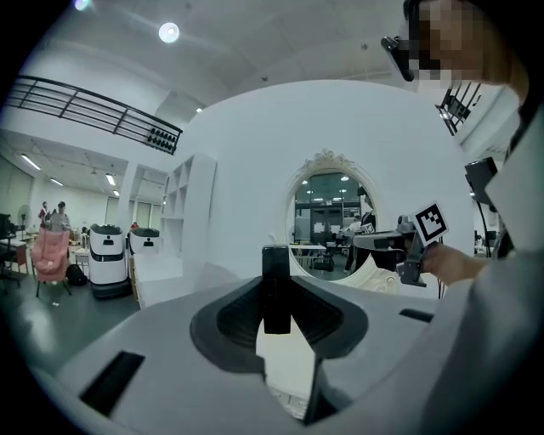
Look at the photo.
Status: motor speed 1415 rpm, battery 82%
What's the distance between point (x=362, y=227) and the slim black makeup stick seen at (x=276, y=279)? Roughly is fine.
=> My estimate is 60 cm.
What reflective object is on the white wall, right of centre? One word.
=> Mirror
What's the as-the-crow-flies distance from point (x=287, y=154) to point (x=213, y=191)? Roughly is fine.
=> They're about 83 cm apart.
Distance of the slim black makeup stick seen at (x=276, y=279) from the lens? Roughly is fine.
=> Close to 10 cm.
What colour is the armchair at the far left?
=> The armchair is pink.
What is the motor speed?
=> 1415 rpm
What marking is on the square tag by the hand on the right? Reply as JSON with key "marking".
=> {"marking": "black and white square-coded pattern"}
